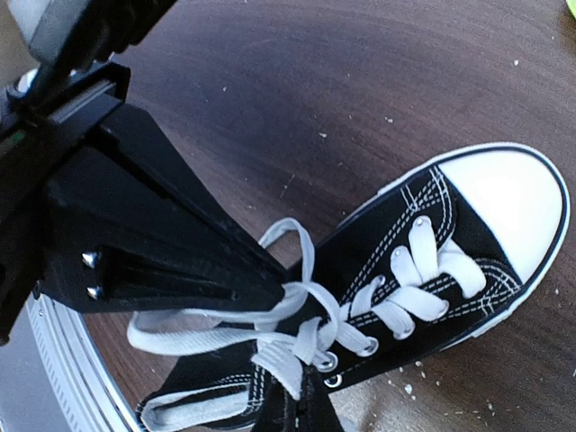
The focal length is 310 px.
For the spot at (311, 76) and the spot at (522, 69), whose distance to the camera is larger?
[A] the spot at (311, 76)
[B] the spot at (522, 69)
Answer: A
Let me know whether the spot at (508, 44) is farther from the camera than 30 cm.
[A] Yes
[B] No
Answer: B
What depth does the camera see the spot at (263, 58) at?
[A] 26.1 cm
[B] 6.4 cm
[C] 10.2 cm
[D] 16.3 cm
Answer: A
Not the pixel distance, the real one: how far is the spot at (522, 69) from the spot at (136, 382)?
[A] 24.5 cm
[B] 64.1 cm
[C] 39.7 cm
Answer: C
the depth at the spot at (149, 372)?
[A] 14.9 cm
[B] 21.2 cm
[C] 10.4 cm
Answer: B
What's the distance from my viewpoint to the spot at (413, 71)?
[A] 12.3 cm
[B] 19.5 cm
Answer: B
